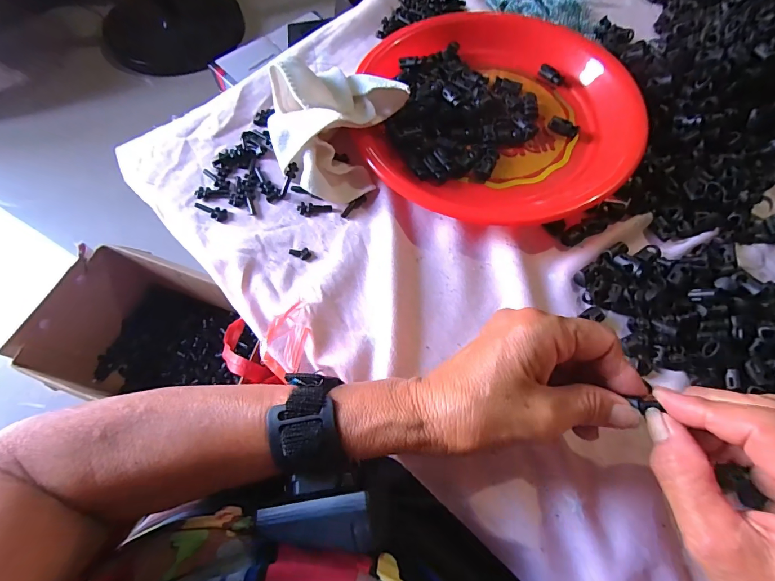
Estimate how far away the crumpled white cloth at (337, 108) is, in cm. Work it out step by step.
Edges: (338, 68), (338, 205)
True span: about 11.3 cm
Apparent span = 205 - 68 = 137 px
Focal length: about 370 px
Distance = focal length * true span / apparent span = 370 * 11.3 / 137 = 30.5 cm
